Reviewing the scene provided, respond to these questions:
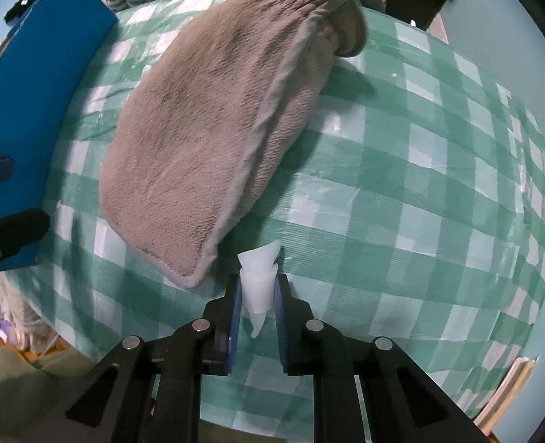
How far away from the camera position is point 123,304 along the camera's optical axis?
137mm

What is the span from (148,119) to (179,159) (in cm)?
2.9

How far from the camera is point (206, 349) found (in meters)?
0.066

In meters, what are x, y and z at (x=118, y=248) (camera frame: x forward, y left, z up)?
(0.137, 0.110, -0.020)

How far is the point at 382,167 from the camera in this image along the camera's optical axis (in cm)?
12.9

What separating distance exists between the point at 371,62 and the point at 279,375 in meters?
0.234

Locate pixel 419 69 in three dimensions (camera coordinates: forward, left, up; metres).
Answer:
(0.128, -0.123, 0.124)

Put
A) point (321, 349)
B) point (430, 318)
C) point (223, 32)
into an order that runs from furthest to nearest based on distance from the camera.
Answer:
1. point (430, 318)
2. point (223, 32)
3. point (321, 349)

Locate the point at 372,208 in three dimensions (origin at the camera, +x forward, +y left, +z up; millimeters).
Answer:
(129, -61, 8)

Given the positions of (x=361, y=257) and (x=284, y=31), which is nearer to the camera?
(x=284, y=31)

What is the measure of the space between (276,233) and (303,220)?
1.7 cm

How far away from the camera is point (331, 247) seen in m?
0.130

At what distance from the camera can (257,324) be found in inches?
4.85

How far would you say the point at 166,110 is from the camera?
97mm

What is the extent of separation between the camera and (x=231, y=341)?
0.228 feet

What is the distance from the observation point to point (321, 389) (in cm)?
4.7

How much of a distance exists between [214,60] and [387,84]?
0.120 metres

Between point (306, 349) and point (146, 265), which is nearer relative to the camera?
point (306, 349)

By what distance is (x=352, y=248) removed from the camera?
130 mm

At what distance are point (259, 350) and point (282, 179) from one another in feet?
0.359

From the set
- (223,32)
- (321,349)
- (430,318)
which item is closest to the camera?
(321,349)

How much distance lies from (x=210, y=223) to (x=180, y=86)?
0.237ft
